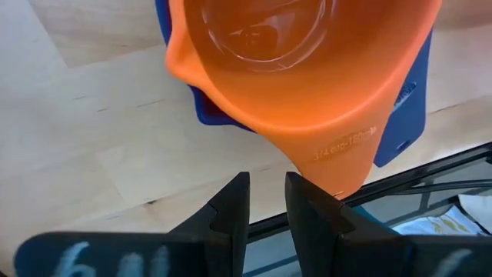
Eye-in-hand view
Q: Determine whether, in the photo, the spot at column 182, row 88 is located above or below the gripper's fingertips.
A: above
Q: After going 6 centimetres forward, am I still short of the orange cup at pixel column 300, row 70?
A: no
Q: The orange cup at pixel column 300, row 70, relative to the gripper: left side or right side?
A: right
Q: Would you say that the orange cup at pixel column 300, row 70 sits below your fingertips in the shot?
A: no
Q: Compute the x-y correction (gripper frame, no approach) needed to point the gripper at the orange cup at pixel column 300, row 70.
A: 1.4 centimetres right / 4.6 centimetres up
